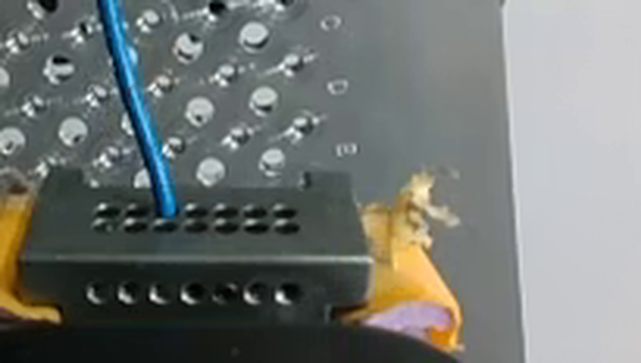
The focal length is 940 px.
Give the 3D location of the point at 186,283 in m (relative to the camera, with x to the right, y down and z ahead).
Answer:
(-0.016, 0.012, 0.110)

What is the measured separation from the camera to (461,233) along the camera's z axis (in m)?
0.33

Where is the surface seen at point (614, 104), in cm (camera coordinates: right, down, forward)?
(9.9, -2.6, 34.0)

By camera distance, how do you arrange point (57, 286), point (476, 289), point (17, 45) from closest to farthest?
1. point (57, 286)
2. point (17, 45)
3. point (476, 289)

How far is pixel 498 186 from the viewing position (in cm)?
32.7

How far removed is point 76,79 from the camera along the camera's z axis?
284 mm

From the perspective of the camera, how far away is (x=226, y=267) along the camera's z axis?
0.11 meters

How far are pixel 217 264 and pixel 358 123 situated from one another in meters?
0.21

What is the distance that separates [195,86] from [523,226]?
128mm

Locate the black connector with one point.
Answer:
(186, 245)

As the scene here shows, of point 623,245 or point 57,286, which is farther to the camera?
point 623,245

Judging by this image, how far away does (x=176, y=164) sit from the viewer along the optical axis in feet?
1.02

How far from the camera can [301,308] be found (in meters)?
0.11

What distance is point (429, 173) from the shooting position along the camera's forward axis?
1.055 ft

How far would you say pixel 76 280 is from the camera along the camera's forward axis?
0.11 metres

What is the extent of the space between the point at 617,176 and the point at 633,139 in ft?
0.05

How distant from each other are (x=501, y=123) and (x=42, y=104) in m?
0.15

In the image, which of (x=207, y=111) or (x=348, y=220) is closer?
(x=348, y=220)
